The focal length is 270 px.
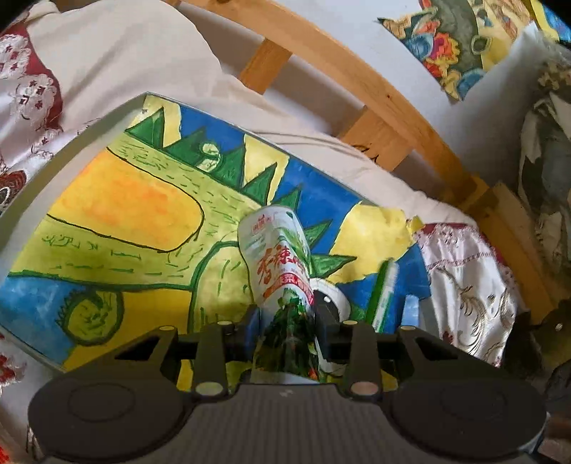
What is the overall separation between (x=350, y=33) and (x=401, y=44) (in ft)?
0.314

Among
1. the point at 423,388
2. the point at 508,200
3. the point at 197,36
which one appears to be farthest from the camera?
the point at 508,200

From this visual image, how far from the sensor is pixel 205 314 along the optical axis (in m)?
0.162

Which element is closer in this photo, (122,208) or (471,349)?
(122,208)

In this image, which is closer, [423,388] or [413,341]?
[423,388]

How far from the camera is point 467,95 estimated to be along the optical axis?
1.246ft

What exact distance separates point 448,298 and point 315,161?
0.240 metres

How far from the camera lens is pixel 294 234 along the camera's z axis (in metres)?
0.183

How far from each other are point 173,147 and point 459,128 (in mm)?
544

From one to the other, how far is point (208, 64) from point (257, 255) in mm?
244

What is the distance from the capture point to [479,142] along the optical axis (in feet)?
1.479

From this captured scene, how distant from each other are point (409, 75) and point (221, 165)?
0.386 meters

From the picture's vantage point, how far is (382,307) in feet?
0.634

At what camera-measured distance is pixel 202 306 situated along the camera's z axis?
6.46 inches

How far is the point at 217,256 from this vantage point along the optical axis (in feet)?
0.633

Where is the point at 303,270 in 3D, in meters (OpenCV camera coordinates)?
(0.010, 0.013, 0.162)

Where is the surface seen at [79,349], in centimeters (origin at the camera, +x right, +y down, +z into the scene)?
(-11.5, 5.6, 10.4)

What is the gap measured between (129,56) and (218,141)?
0.499ft

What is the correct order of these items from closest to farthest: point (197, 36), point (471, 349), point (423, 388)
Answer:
1. point (423, 388)
2. point (197, 36)
3. point (471, 349)

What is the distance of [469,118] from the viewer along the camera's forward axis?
41.5cm

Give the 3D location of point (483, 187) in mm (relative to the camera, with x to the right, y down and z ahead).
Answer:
(432, -136, 456)

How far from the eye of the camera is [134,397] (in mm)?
50

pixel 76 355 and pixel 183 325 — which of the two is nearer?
pixel 76 355
